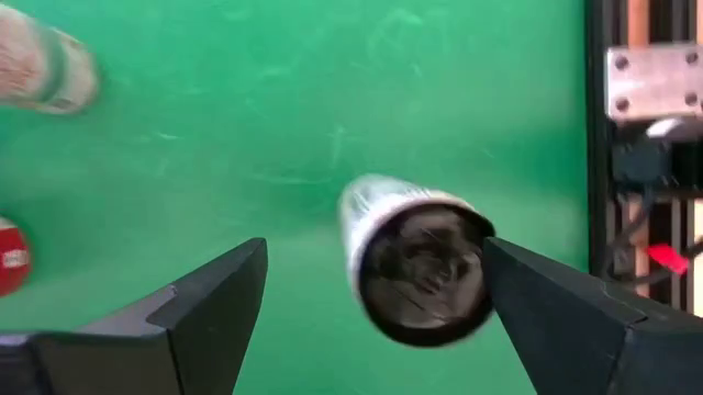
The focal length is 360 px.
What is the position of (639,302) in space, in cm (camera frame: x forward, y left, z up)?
(6.5, -5.4, -1.9)

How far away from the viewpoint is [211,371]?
0.237 ft

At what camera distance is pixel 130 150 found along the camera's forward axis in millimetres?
278

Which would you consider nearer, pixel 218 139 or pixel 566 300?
pixel 566 300

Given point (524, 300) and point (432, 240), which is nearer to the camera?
point (524, 300)

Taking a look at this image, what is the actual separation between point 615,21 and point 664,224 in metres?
0.17

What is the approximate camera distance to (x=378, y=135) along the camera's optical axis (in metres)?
0.28

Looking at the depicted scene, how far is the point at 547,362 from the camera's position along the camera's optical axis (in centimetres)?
7.8

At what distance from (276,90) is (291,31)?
4.6cm

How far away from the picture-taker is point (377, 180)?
257 mm

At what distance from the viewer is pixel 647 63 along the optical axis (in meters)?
0.27

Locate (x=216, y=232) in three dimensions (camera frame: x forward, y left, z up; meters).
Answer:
(0.288, 0.108, -0.027)

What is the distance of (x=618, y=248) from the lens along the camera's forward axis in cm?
29.2

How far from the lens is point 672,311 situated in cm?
6.3

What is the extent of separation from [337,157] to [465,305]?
183 millimetres

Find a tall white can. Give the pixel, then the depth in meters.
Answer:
[417,269], 0.125 meters

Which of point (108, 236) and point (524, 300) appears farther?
point (108, 236)
